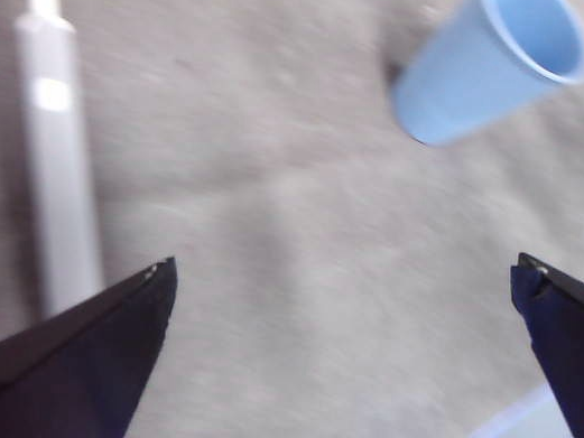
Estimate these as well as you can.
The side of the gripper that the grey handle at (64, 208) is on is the left.
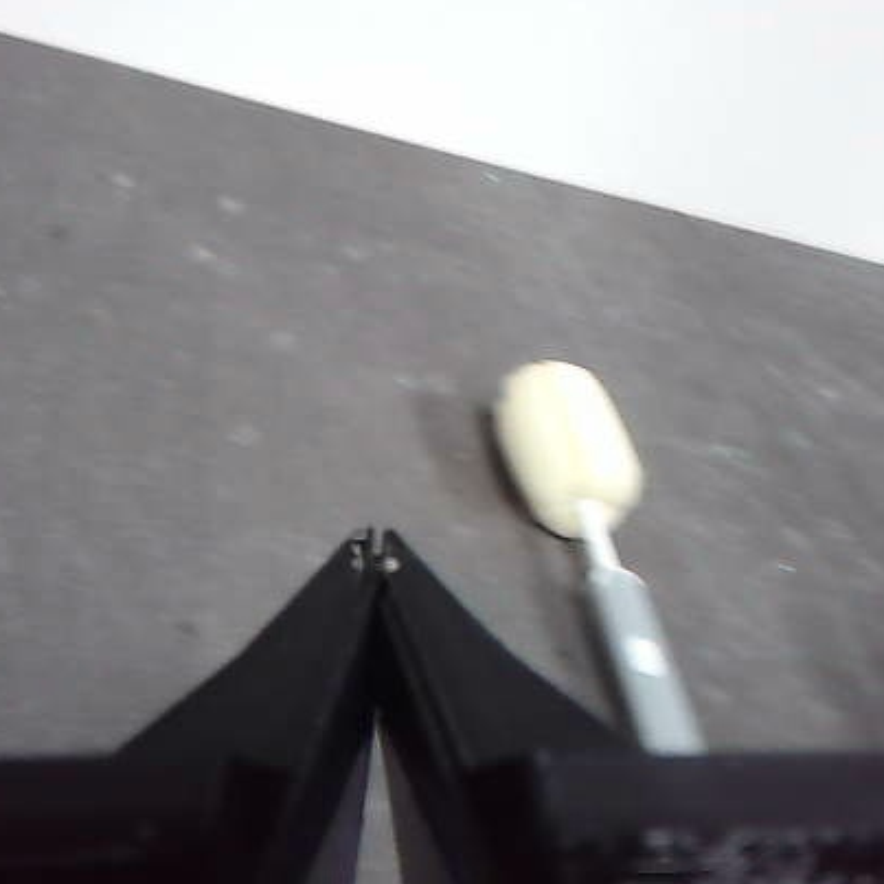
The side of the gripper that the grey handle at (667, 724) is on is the right.
